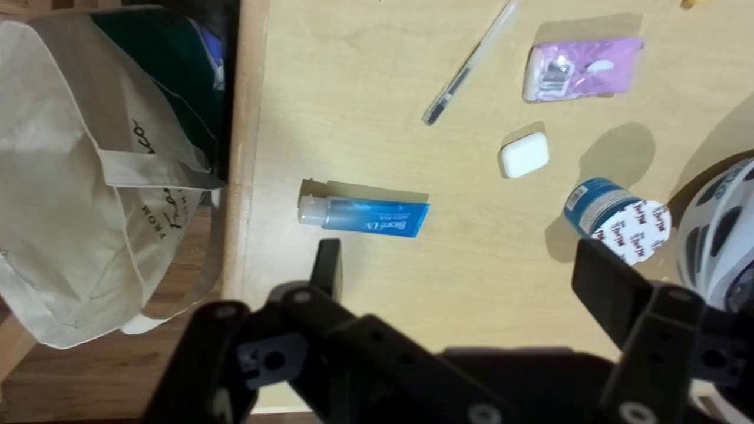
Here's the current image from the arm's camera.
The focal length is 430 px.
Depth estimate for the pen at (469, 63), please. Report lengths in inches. 17.3 in
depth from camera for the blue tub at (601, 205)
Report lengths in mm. 500 mm
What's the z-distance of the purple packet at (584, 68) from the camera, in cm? 44.0 cm
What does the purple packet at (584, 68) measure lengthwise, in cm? 11.1 cm
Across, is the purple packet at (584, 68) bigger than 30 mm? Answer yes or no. yes
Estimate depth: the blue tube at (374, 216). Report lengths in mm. 493 mm
